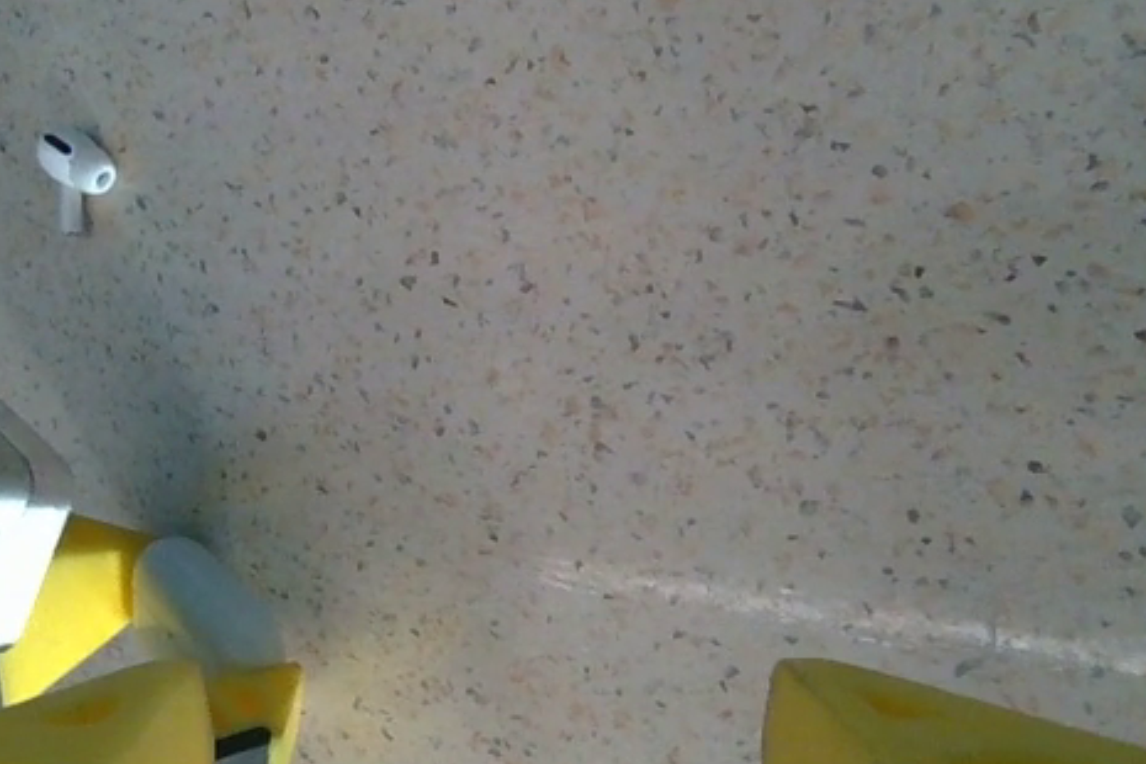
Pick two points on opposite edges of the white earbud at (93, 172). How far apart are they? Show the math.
Actual size ≈ 1.7 cm
Edges: (59, 184), (115, 165)
Apparent size = sqrt((115 - 59)^2 + (184 - 165)^2) = 59 px
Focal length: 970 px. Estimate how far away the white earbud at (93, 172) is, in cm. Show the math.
Depth = focal length * actual size / apparent size = 970 * 1.7 / 59 = 27.9 cm
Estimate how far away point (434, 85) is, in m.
0.20
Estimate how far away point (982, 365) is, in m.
0.15
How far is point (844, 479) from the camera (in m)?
0.17
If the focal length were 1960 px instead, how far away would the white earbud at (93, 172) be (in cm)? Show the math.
Depth = focal length * actual size / apparent size = 1960 * 1.7 / 59 = 56.5 cm
